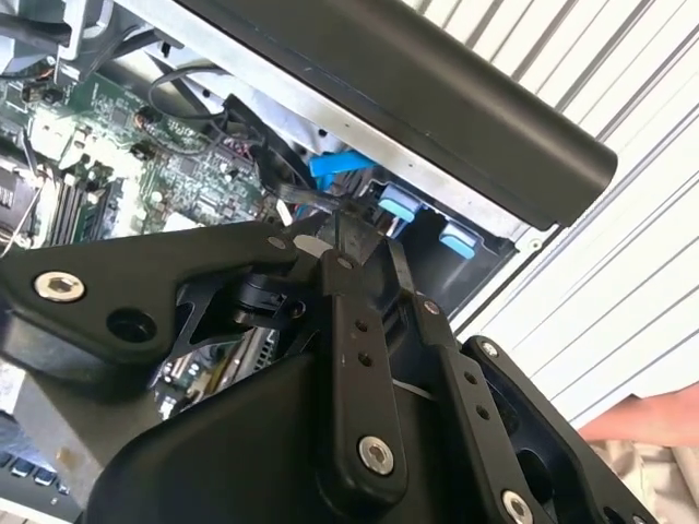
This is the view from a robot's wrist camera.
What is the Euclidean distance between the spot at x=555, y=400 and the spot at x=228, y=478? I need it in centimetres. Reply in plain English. Roughly 46.4 centimetres in a straight line.
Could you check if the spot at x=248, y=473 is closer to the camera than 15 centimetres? Yes
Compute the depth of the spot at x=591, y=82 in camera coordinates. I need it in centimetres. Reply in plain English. The depth is 29.1 centimetres.
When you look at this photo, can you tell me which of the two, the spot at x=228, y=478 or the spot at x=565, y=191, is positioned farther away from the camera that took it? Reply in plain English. The spot at x=565, y=191 is deeper.
